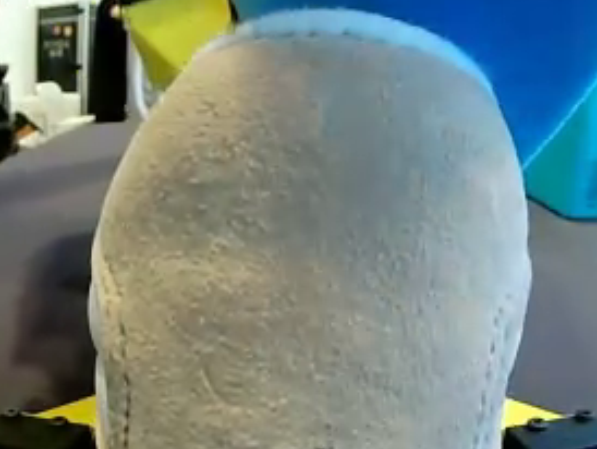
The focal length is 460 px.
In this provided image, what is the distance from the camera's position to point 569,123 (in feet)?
1.235

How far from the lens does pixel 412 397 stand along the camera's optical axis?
6.1 cm

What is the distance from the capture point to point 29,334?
0.187 m

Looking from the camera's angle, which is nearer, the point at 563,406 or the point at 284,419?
the point at 284,419

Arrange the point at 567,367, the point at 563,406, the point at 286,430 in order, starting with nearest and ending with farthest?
1. the point at 286,430
2. the point at 563,406
3. the point at 567,367

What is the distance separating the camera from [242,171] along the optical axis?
6.7 cm

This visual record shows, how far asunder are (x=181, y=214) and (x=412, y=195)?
34 mm

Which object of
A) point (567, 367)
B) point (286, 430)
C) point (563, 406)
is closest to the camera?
point (286, 430)

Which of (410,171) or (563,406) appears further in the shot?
(563,406)

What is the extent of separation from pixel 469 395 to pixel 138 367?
0.050 metres

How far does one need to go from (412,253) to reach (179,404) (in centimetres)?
4.0

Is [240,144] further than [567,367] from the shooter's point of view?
No

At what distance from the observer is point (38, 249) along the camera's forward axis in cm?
27.9

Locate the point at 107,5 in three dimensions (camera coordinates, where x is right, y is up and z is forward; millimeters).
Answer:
(-1416, 1623, 2921)

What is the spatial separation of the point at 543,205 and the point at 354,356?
0.439 meters

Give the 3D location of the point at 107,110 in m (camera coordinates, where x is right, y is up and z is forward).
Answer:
(-1.467, 0.879, 3.245)

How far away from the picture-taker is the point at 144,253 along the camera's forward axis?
0.219 feet

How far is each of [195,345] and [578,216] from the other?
1.411 feet

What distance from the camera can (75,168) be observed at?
0.494 metres

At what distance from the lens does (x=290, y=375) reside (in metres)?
0.060

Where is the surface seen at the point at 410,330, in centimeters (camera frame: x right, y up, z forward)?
(1.6, -1.5, 6.2)

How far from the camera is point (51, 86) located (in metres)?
3.889

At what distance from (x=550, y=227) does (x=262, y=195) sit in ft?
1.216
